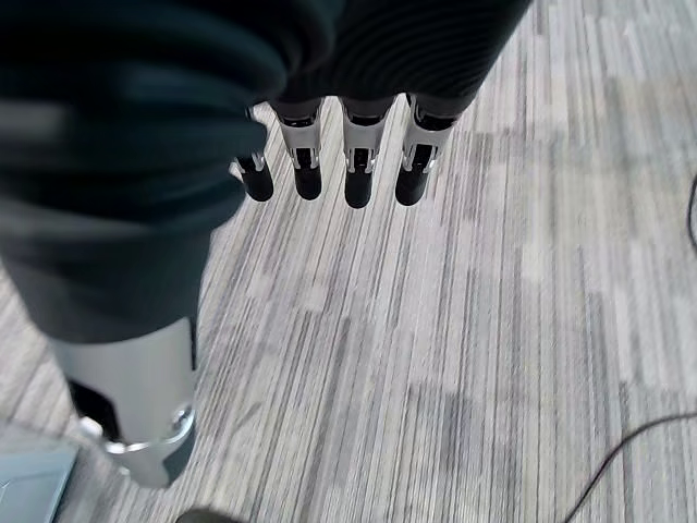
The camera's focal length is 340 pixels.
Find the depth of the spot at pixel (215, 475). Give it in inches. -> Depth: 19.2 inches.
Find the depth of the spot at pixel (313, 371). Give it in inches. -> Depth: 21.1 inches.
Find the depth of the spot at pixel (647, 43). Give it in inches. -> Depth: 29.2 inches.
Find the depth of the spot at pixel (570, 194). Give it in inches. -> Depth: 24.8 inches.
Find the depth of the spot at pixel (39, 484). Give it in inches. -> Depth: 16.8 inches.
